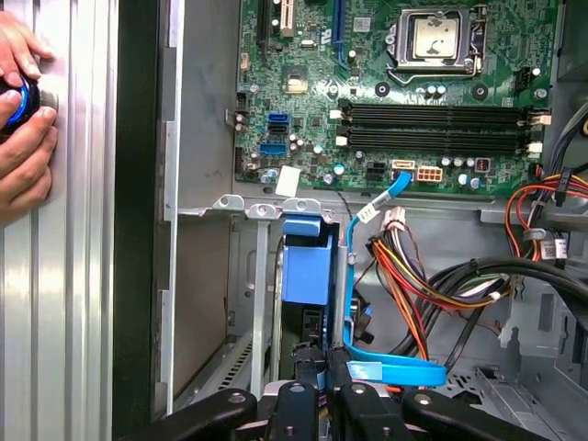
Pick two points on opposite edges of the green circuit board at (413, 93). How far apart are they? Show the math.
Actual size ≈ 25.0 cm
Endpoints: (238, 86), (549, 99)
Size in the image = √((549 - 238)² + (99 - 86)²) = 311 px
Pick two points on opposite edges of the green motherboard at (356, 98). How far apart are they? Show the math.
Actual size ≈ 24.7 cm
Endpoints: (237, 98), (548, 98)
Size in the image = 548 - 237 = 311 px
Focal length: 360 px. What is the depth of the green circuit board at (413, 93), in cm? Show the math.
Distance = focal length · actual size / size in the image = 360 · 25.0 / 311 = 28.9 cm
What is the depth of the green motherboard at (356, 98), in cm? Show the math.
Distance = focal length · actual size / size in the image = 360 · 24.7 / 311 = 28.6 cm
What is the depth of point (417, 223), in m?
0.308
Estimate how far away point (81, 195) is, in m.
0.360
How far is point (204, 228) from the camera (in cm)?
26.7
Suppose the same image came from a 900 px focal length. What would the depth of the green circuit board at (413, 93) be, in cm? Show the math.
Distance = focal length · actual size / size in the image = 900 · 25.0 / 311 = 72.3 cm
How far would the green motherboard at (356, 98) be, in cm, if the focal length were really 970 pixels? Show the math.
Distance = focal length · actual size / size in the image = 970 · 24.7 / 311 = 77.0 cm
